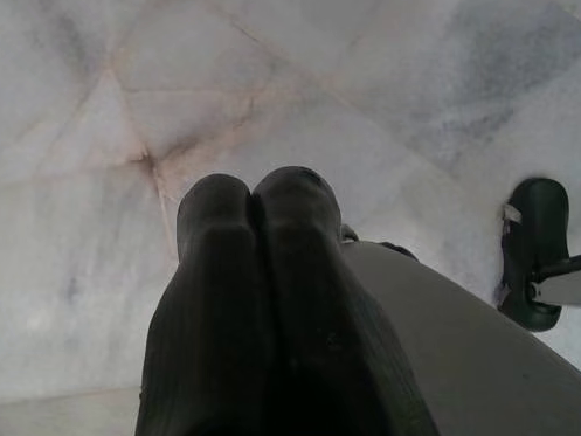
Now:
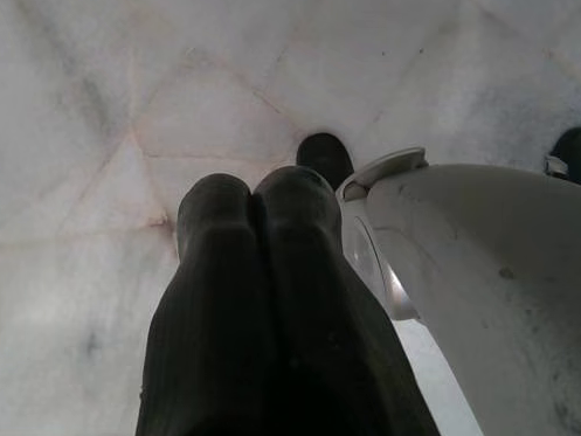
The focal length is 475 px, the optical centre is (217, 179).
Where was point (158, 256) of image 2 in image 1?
[139, 193]
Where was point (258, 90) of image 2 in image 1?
[235, 19]
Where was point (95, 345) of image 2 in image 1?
[76, 290]
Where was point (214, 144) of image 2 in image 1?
[192, 75]
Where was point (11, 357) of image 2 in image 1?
out of view
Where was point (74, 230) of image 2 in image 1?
[52, 171]
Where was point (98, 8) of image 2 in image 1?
out of view
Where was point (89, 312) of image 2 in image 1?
[69, 256]
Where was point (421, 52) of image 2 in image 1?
out of view
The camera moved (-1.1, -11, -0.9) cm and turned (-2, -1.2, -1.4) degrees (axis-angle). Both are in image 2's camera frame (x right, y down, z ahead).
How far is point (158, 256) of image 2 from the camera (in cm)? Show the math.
In image 1: (139, 193)
Lens distortion: small
With the camera's turn undone = (139, 193) rotated by (2, 1.2, 1.4) degrees = (149, 175)
Parallax in y = 175 - 256 = -81 px
Pixels from centre = 175 - 179 = -4 px
Depth = (focal length * move down - pixels from centre * move ahead) / parallax = (475 * (-11) - (-4) * (-0.9)) / (-81) = (-5225 - 3.6) / (-81) = -5228.6 / (-81) = 64.6 cm
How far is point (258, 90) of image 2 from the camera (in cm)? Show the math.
In image 1: (235, 19)
Lens distortion: small
With the camera's turn undone = (235, 19) rotated by (2, 1.2, 1.4) degrees = (249, 1)
Parallax in y = 1 - 90 = -89 px
Pixels from centre = 1 - 179 = -178 px
Depth = (focal length * move down - pixels from centre * move ahead) / parallax = (475 * (-11) - (-178) * (-0.9)) / (-89) = (-5225 - 160.2) / (-89) = -5385.2 / (-89) = 60.5 cm
